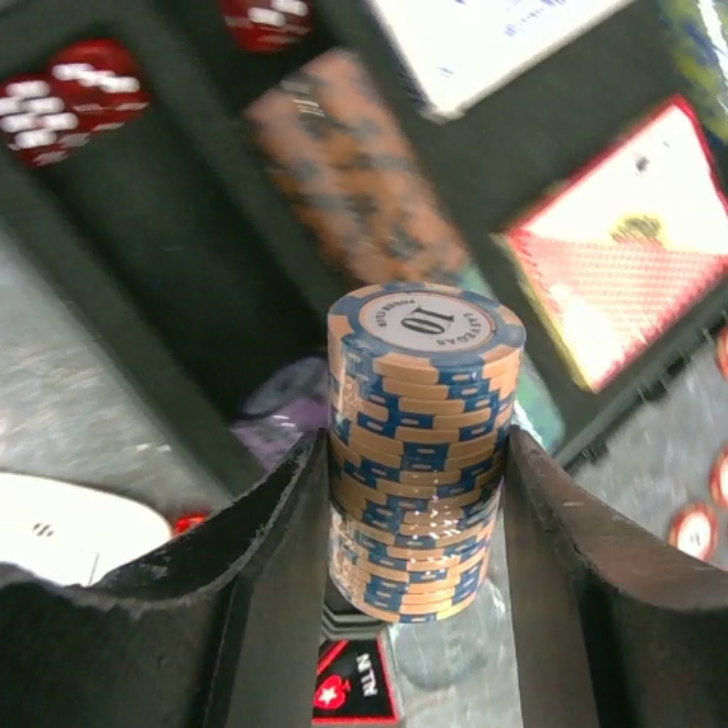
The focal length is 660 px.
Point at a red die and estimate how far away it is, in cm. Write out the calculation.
Pixel: (94, 72)
Edges: (68, 102), (135, 61)
Size in the image = sqrt((135 - 68)**2 + (102 - 61)**2) = 79 px
Real size ~ 2.0 cm
Depth = focal length * real size / size in the image = 660 * 2.0 / 79 = 16.7 cm
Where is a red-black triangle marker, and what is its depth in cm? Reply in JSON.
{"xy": [354, 690], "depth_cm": 27.8}
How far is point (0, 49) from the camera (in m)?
0.155
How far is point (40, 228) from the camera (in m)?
0.162
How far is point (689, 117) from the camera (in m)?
0.238
